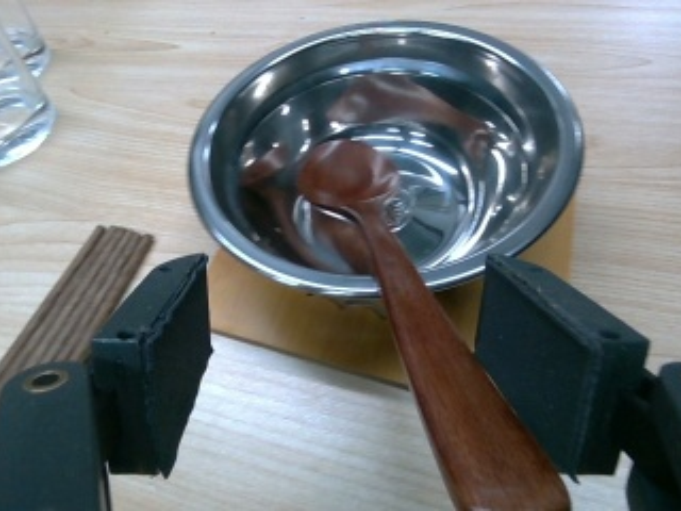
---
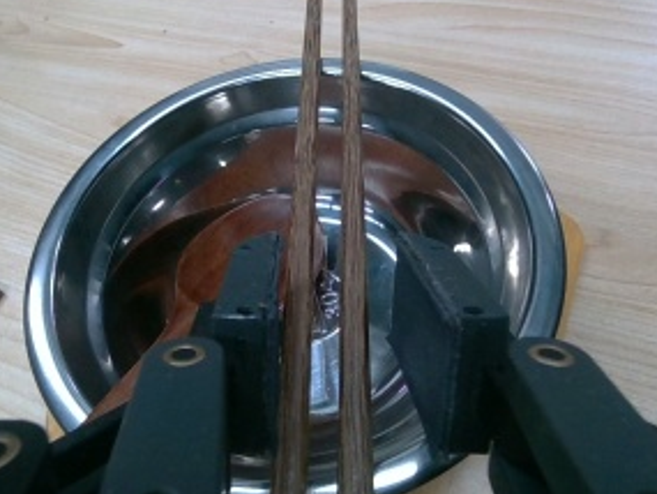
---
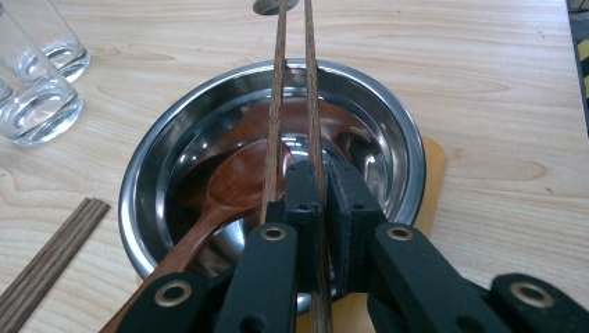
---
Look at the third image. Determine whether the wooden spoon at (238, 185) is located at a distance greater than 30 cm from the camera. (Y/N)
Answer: N
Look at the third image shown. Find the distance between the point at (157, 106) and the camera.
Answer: The distance between the lens and the point at (157, 106) is 24.9 cm.
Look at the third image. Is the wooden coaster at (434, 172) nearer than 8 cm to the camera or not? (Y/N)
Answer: N
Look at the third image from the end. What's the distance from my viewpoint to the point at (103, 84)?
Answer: Relative to the camera, the point at (103, 84) sits at a depth of 28.8 cm.
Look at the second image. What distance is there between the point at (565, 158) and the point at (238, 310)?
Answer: In the real scene, the point at (565, 158) and the point at (238, 310) are separated by 16.8 cm, point to point.
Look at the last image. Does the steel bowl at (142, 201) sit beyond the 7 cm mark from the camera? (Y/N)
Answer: Y
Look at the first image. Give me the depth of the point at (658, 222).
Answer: The point at (658, 222) is at a depth of 19.4 cm.
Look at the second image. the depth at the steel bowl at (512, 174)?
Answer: In camera coordinates, the steel bowl at (512, 174) has a depth of 13.2 cm.
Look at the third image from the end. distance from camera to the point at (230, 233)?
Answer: In camera coordinates, the point at (230, 233) has a depth of 14.6 cm.
